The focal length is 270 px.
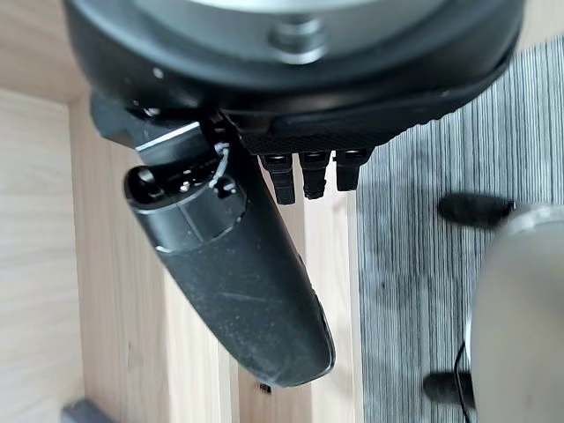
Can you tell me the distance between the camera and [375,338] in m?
0.635

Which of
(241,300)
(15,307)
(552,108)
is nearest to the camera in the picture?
(241,300)

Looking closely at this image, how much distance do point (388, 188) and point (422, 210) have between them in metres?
0.088

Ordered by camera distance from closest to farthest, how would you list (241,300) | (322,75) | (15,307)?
(322,75)
(241,300)
(15,307)

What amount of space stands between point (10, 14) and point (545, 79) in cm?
76.8

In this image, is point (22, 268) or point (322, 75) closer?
point (322, 75)

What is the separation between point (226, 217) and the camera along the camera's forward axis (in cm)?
6.3

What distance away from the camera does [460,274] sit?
21.59 inches

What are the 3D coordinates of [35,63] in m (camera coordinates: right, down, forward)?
(-0.269, -0.172, 0.290)

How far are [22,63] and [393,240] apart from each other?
2.192 ft

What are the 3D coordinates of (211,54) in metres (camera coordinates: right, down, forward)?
(-0.011, -0.026, 0.042)

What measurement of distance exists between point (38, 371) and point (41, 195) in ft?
0.831

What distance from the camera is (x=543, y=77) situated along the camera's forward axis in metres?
0.482

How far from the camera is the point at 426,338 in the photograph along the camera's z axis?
583 millimetres

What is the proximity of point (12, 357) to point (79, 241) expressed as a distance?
0.174 metres

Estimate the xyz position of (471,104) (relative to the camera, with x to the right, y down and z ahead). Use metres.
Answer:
(0.388, -0.234, 0.539)

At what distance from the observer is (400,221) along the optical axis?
0.604m

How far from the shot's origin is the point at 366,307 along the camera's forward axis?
2.109 feet

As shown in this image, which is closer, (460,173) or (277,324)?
(277,324)

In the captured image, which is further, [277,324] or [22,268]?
[22,268]

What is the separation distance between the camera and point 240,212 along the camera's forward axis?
0.214ft

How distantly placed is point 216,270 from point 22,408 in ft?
1.696

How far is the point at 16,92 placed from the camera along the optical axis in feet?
1.127
